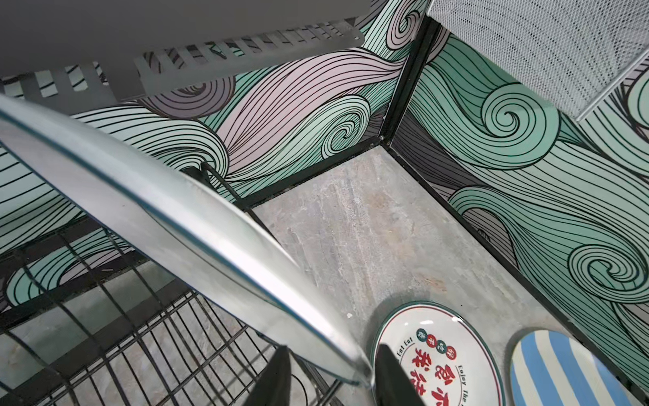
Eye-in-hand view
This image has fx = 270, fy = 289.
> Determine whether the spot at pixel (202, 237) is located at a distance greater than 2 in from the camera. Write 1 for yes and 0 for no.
1
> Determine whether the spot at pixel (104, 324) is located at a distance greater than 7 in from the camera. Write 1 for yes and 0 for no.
1
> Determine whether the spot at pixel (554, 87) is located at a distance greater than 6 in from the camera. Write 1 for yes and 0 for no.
1
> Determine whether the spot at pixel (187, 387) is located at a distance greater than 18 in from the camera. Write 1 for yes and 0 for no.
0
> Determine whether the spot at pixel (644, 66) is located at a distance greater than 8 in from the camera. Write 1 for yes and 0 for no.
1
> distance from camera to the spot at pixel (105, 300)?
~397 mm
